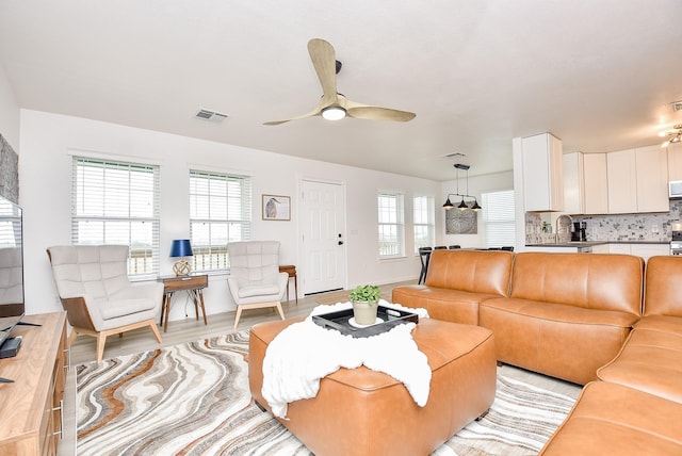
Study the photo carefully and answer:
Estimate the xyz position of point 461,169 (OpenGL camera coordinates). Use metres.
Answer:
(2.46, 1.18, -6.81)

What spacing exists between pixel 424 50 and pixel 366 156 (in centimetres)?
317

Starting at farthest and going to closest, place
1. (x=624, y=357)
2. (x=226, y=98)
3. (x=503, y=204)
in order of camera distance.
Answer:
1. (x=503, y=204)
2. (x=226, y=98)
3. (x=624, y=357)

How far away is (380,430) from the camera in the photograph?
1.29 meters

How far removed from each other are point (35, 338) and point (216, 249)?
302 centimetres

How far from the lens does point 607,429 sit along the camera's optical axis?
99cm

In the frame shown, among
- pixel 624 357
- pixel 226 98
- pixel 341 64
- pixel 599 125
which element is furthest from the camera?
pixel 599 125

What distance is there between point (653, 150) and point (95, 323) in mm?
7672

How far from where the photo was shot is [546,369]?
2.29m

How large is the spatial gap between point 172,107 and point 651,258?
429 centimetres

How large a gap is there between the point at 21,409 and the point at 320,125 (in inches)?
138

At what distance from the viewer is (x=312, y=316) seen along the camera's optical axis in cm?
212

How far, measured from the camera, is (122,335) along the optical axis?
3.58m

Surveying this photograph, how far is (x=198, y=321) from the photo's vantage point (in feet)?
13.7

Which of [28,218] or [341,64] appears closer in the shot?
[341,64]

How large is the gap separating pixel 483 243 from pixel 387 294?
330 cm

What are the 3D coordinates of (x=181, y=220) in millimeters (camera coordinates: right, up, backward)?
(-2067, 104, -4352)

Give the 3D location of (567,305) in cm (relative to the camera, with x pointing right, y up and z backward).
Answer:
(170, -58, -253)

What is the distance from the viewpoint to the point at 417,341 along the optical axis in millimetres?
1755

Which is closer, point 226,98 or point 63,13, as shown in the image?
point 63,13

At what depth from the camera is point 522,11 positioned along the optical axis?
6.49 ft

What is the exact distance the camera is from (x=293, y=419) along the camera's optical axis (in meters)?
1.63
